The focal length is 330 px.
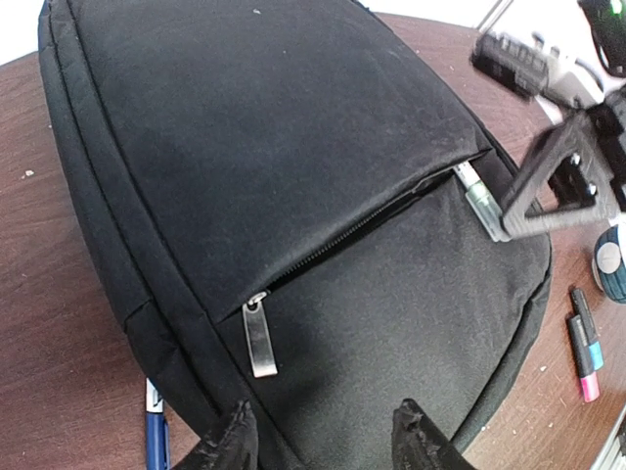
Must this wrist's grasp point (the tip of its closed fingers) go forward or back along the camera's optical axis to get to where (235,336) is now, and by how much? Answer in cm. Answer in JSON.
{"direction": "forward", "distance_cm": 2.3}

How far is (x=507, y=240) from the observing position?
188mm

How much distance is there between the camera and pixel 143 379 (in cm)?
17.4

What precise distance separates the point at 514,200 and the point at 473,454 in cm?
20.8

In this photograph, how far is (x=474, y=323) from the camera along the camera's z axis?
15.1 centimetres

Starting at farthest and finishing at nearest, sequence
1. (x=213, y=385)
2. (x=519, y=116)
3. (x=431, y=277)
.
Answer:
(x=519, y=116) > (x=431, y=277) > (x=213, y=385)

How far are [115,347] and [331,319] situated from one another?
0.149 metres

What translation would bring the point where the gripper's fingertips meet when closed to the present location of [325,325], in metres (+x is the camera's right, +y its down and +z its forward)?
(0.000, -0.022, 0.029)

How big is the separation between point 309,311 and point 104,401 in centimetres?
15.6

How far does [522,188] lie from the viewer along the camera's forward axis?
17.0cm

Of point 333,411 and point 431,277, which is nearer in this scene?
point 333,411

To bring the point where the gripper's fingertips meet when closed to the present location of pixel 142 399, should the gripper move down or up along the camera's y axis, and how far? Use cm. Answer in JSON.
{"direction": "down", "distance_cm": 4.4}

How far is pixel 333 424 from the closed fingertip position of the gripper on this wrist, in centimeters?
2.8

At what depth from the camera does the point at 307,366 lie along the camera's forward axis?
0.386ft

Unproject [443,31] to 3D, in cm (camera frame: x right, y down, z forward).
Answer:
(21.1, -36.6, 46.2)

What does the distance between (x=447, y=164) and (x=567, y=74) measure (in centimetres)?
10.8

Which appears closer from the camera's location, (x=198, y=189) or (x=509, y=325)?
(x=198, y=189)

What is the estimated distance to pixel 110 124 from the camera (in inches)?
5.04

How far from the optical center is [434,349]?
0.443 feet

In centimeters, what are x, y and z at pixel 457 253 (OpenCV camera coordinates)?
(7.1, 0.5, 16.1)

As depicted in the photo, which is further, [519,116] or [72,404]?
[519,116]

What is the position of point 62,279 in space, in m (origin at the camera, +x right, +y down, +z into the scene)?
(-0.177, 0.024, 0.176)

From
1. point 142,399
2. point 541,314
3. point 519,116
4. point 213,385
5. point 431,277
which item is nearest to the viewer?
point 213,385

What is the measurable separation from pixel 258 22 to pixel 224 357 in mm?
180

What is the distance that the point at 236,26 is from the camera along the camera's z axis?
0.511 ft

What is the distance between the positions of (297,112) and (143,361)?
0.130m

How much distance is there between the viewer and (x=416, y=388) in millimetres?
128
